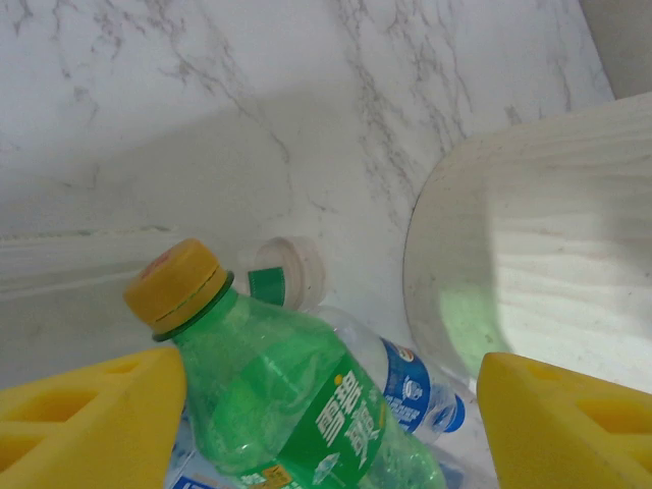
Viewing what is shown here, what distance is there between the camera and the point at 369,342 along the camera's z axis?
0.693ft

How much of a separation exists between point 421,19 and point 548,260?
0.630 feet

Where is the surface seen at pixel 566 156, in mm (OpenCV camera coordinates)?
(130, -46, 211)

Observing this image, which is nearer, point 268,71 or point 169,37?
point 169,37

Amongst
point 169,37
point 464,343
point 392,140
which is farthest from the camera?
point 392,140

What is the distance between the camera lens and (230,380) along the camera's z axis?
0.123 metres

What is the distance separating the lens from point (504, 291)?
0.713ft

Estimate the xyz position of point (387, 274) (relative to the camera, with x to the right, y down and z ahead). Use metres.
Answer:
(0.045, 0.022, 0.283)

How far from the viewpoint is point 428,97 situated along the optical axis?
0.292m

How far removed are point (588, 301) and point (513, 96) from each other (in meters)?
0.237

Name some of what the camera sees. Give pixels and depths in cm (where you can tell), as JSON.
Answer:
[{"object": "white-capped bottle", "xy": [290, 270], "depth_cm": 19.2}, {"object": "blue-labelled clear bottle", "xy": [413, 387]}, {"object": "cream bin", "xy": [540, 255], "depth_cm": 20.1}]

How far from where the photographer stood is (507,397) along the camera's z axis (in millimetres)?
78

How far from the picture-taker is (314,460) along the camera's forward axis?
123 mm

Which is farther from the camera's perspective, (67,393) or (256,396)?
(256,396)

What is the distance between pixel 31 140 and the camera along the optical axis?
163mm

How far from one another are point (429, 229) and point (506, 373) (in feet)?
0.658

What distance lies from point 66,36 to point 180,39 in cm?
4.8

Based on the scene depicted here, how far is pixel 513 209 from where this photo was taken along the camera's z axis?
0.221 meters
